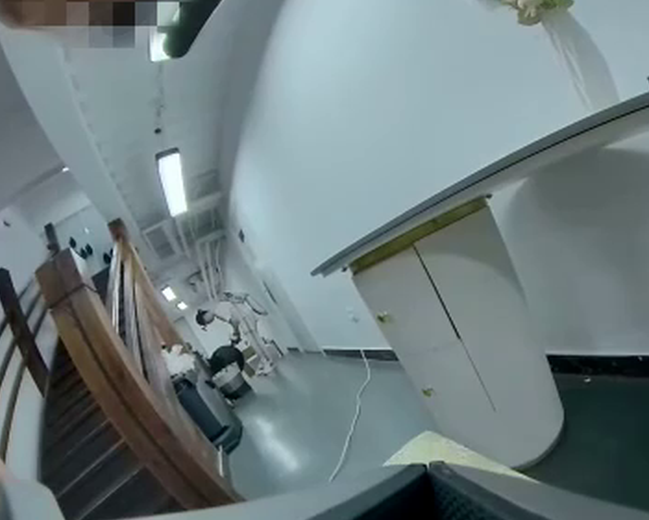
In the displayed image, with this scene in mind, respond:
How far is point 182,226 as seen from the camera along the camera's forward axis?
4.13 meters

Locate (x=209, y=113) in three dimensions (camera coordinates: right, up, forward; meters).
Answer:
(-1.130, 1.382, 2.742)

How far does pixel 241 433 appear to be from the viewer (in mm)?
2205

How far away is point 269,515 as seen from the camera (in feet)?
0.20

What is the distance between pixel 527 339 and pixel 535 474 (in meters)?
0.41

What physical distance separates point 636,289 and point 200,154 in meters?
3.77

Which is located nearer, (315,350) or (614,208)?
(614,208)

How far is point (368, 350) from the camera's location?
2156mm

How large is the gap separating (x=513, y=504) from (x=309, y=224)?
2063 mm

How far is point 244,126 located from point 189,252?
9.857 feet

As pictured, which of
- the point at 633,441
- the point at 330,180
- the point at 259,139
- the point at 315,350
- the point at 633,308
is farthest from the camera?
the point at 315,350

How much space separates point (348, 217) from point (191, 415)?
6.012ft

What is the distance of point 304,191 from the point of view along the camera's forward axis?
1.96m

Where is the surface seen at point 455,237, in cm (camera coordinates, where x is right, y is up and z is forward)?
(25.2, 5.3, 52.0)

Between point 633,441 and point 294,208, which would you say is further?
point 294,208

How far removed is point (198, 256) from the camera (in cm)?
517.7

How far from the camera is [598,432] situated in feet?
1.41

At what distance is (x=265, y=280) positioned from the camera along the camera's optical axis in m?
3.83

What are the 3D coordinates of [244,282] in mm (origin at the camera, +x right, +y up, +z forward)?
(-1326, -339, 4905)

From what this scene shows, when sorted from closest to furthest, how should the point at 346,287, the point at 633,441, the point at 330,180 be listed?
the point at 633,441
the point at 330,180
the point at 346,287

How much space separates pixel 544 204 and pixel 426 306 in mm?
525

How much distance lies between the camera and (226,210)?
403.8 centimetres

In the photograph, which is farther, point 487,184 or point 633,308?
point 633,308
